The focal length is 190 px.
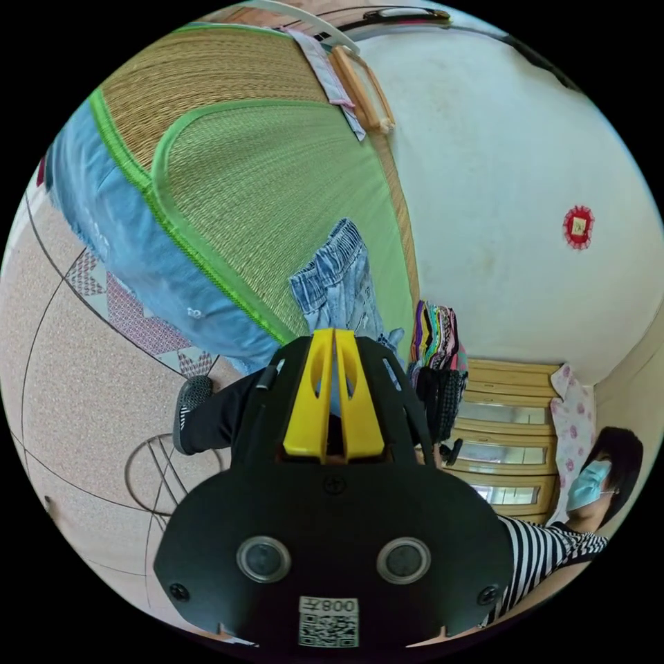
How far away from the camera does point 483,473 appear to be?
1.209 metres

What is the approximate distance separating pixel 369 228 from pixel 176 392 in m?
0.839

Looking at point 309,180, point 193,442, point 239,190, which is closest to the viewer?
point 239,190

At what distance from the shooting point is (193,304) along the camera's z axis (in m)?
0.172

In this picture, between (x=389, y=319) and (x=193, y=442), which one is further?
(x=389, y=319)

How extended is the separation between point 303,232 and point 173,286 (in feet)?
0.635

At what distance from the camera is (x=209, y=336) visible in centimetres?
23.2

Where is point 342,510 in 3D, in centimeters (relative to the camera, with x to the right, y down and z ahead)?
(0.2, 4.7, 4.1)

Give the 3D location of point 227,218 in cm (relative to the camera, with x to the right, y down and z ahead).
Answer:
(-10.6, -11.8, 15.4)

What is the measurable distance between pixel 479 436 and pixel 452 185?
197.3 cm

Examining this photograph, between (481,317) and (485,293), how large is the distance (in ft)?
0.885

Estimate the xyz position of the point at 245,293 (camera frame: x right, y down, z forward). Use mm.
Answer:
(-92, -46, 187)

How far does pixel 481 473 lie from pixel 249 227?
7.445ft

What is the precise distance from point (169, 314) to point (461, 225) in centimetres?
120.0

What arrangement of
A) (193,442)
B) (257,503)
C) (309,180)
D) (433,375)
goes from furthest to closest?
(433,375)
(193,442)
(309,180)
(257,503)

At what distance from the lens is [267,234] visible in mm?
204

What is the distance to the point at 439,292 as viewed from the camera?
124.1cm

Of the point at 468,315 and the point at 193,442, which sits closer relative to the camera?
the point at 193,442

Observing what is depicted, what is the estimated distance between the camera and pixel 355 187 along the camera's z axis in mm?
388

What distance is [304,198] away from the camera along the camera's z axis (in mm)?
254

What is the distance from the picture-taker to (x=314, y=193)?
10.67 inches

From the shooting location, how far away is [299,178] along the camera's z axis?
23.5 centimetres

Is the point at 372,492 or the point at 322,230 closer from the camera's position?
the point at 372,492
